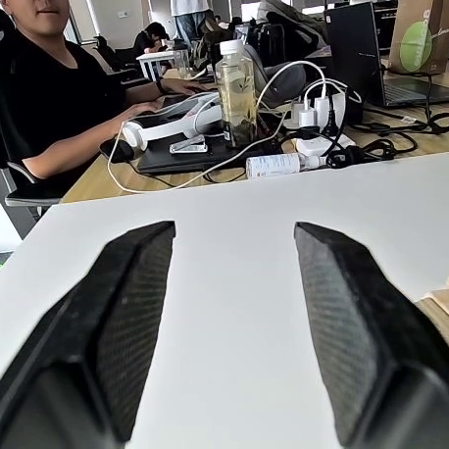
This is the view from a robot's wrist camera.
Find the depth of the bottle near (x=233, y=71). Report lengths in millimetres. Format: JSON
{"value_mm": 513}
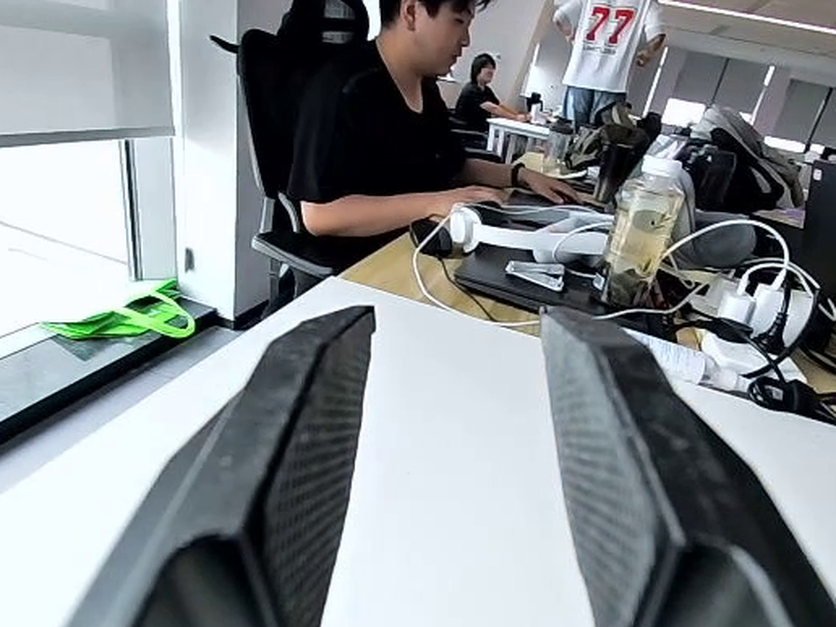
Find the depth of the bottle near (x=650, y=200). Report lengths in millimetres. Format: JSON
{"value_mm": 564}
